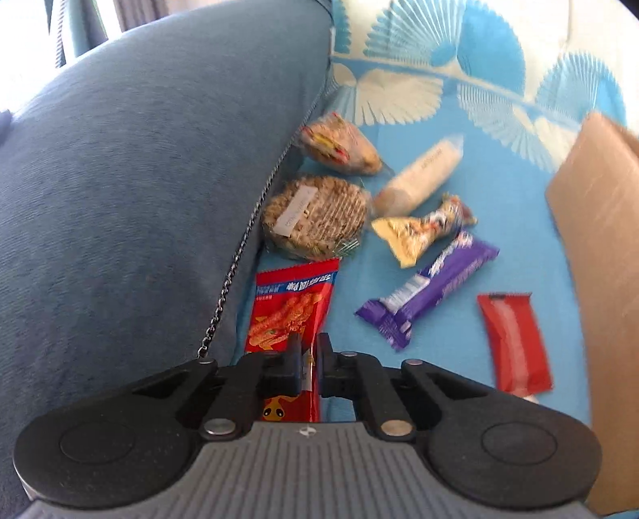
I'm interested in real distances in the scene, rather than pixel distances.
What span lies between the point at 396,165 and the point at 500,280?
157mm

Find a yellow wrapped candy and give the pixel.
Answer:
(424, 229)

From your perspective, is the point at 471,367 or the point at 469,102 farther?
the point at 469,102

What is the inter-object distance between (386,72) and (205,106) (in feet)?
1.229

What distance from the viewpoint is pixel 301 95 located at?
0.251m

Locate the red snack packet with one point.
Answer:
(292, 303)

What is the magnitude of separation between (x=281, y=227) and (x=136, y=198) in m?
0.130

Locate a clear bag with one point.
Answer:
(339,143)

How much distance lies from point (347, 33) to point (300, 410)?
1.593ft

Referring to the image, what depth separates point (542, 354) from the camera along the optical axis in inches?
6.71

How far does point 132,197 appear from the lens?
3.59 inches

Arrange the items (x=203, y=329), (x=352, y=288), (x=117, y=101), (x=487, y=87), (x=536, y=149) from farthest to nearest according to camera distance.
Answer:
(x=487, y=87) > (x=536, y=149) > (x=352, y=288) > (x=203, y=329) > (x=117, y=101)

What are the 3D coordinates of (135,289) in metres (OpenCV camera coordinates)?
(-0.066, 0.011, 0.093)

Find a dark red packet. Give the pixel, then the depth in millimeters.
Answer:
(515, 340), 176 millimeters

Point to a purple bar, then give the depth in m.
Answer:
(428, 290), 0.183 m

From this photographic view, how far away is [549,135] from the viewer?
0.361 m

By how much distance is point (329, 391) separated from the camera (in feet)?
0.321

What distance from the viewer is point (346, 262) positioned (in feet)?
0.740

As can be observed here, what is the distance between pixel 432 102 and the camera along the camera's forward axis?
383 mm

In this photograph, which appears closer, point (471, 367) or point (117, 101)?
point (117, 101)

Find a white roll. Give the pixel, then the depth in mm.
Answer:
(419, 174), 225 mm

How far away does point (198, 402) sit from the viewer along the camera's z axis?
0.070 meters

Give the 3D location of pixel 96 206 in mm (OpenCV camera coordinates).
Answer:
(-74, -18, 79)
